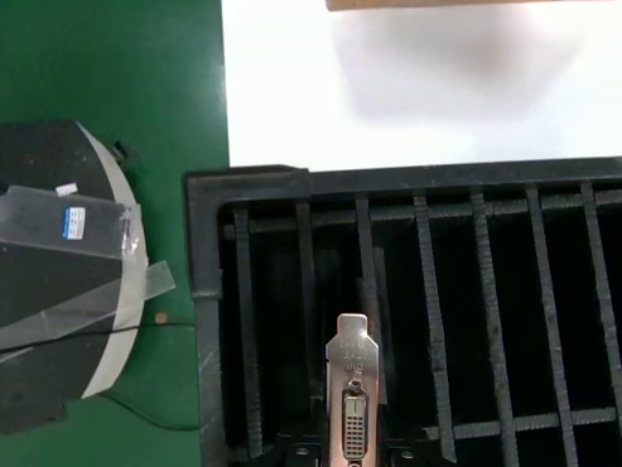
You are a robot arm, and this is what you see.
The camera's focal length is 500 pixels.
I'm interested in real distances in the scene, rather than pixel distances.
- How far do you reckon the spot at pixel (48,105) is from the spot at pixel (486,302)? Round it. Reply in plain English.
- Approximately 50 inches.
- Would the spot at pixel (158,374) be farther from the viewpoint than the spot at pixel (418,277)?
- yes
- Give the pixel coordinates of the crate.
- (205,309)
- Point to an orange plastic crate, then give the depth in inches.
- I can't answer that: there isn't an orange plastic crate in the photo.
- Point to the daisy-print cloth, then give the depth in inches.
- I can't find the daisy-print cloth in this picture.
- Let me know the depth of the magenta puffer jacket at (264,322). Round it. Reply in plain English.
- I don't see a magenta puffer jacket.
